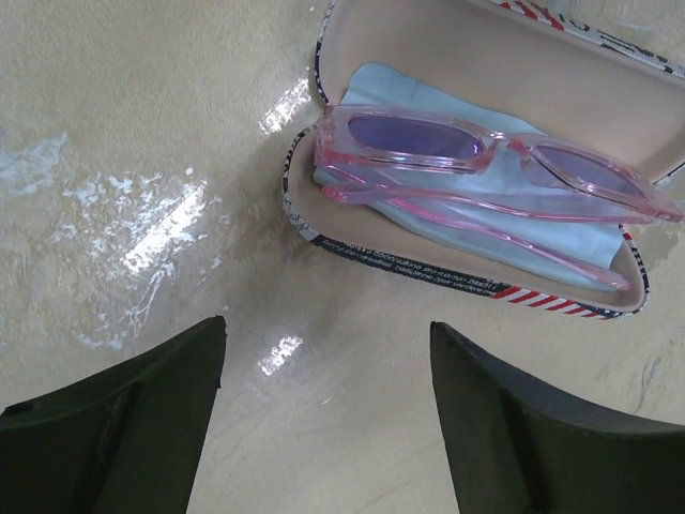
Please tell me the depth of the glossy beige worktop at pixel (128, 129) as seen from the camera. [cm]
roughly 16.8 cm
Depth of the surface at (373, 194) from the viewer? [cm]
roughly 14.5 cm
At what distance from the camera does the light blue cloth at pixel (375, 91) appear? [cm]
roughly 17.4 cm
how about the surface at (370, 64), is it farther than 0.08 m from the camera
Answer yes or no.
yes
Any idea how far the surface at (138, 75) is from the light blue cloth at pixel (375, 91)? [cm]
roughly 9.5 cm
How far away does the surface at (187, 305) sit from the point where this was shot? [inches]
roughly 7.4 in
